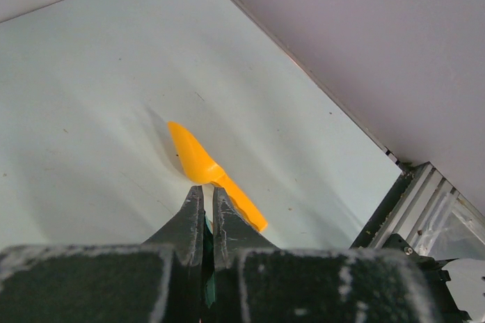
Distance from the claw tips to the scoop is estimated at 32 cm.
